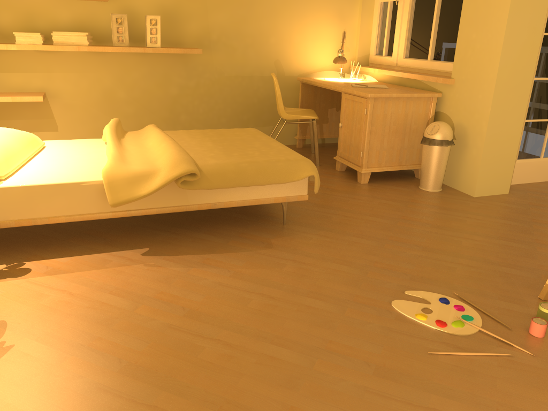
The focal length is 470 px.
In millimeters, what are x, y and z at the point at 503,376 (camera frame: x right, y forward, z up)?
(814, 1685, -607)

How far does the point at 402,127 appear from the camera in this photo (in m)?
3.84

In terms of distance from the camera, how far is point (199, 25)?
4419 mm

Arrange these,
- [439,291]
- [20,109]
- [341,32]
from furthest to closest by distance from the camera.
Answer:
[341,32], [20,109], [439,291]

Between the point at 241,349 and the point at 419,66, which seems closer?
the point at 241,349

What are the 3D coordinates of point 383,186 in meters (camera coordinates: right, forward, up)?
(0.88, 3.81, 0.15)

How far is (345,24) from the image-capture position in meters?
4.92

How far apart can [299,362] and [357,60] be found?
4014 mm

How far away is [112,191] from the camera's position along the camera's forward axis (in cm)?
240

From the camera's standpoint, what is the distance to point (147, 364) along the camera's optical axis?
5.52ft

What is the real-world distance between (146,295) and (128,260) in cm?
37

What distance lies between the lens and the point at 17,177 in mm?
2411

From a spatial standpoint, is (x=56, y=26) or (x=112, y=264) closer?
(x=112, y=264)

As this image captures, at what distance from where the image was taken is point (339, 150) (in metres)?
4.14

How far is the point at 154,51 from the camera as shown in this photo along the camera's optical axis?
4.08 m

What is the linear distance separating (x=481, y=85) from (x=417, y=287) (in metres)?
1.92

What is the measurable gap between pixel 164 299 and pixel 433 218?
1.92 m

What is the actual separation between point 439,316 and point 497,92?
2.06 m

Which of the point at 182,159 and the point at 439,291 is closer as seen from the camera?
the point at 439,291

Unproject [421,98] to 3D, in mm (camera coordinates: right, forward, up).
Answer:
(1185, 3815, 858)

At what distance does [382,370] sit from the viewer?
1.70m

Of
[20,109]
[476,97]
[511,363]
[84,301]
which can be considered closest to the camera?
[511,363]

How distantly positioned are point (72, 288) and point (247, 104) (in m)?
3.10
